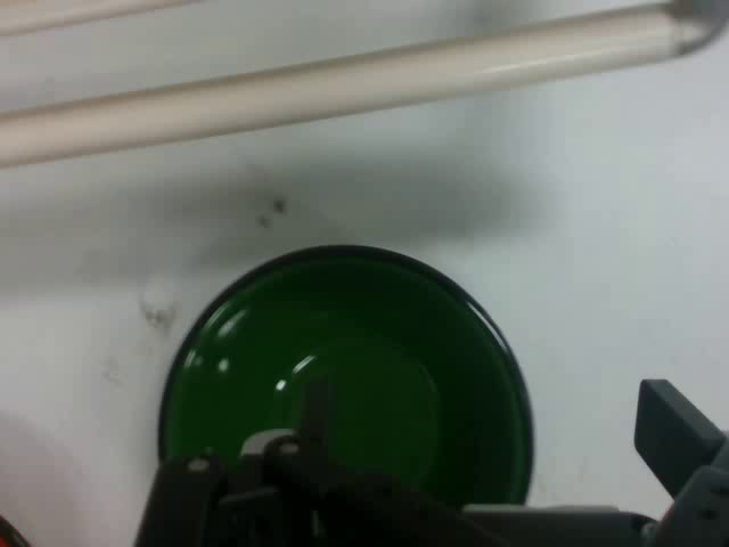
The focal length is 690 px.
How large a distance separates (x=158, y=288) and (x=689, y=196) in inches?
10.92

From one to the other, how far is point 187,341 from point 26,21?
147mm

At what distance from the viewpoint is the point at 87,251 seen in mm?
378

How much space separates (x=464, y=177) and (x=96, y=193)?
0.658ft

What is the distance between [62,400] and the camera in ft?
1.208

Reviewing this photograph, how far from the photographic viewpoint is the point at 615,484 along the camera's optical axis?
333 millimetres

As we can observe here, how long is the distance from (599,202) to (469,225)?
0.066 m

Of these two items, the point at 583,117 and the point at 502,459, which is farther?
the point at 583,117

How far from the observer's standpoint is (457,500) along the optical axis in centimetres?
32.6

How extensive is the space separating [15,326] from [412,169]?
0.231m

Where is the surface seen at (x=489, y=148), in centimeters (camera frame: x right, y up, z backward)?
(6.5, 6.5, -36.1)

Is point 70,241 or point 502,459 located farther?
point 70,241

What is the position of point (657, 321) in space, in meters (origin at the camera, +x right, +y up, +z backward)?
(0.143, -0.024, -0.341)

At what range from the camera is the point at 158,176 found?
37.9cm

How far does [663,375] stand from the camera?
33.7 cm

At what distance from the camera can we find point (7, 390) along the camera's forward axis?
37.2 centimetres

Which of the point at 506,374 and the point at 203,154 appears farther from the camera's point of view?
the point at 203,154

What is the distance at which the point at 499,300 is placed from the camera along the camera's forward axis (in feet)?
1.149

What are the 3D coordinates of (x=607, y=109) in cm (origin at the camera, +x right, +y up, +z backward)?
(12.5, 8.4, -35.7)

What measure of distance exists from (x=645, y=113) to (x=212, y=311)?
238 millimetres

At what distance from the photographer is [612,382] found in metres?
0.339
